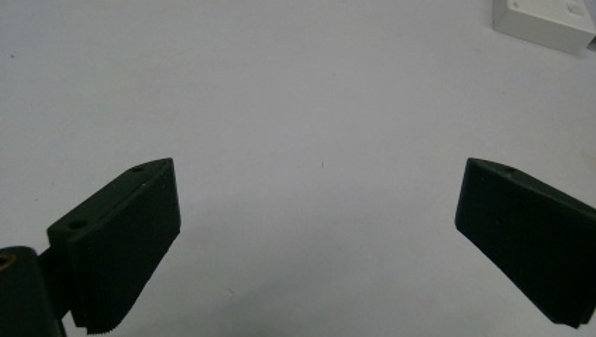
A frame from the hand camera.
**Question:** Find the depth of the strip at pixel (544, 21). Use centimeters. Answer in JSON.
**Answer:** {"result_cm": 30.6}

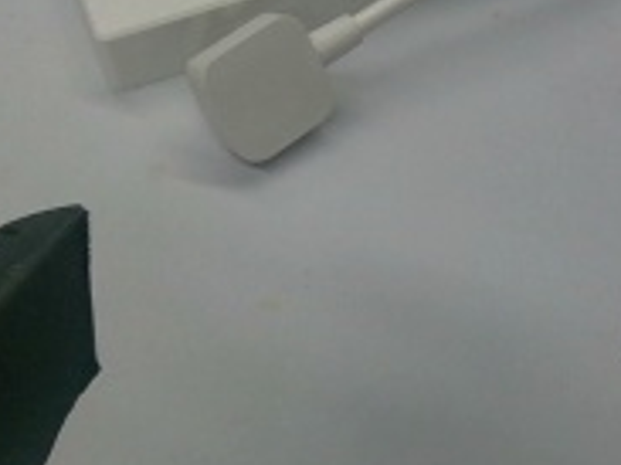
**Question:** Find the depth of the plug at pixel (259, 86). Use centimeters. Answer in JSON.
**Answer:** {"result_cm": 21.2}

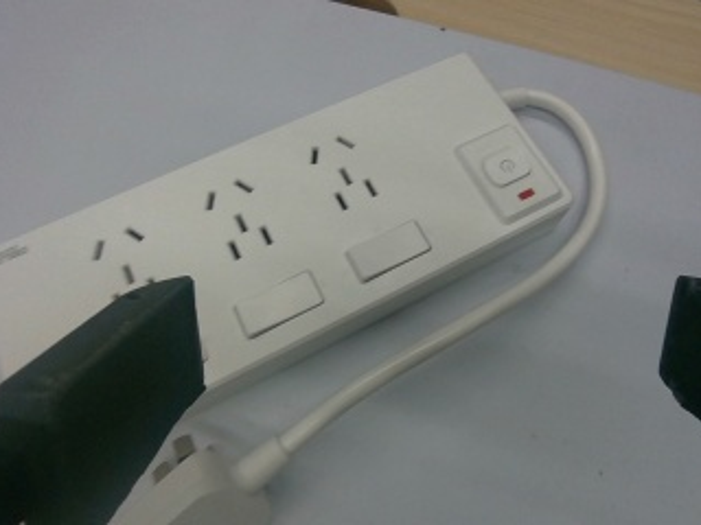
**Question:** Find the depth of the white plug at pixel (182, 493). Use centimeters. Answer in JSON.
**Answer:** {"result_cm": 13.9}

